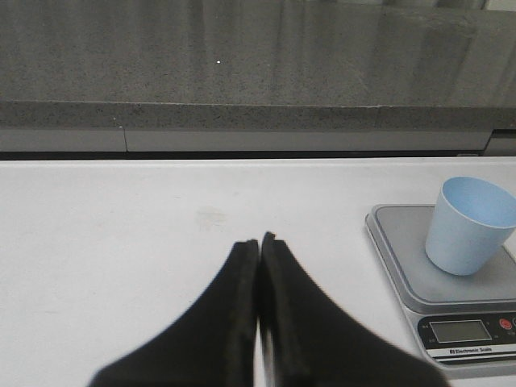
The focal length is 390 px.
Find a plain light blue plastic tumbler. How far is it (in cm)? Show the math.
Position in the image: (464, 237)
Edge pixels: (456, 274), (487, 181)
Apparent span = √((487 - 456)² + (274 - 181)²) = 98 px
Real span ≈ 10.1 cm
Depth = focal length × real span / apparent span = 390 × 10.1 / 98 = 40.2 cm
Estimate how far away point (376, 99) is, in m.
0.598
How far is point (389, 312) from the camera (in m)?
0.413
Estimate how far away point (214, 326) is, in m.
0.073
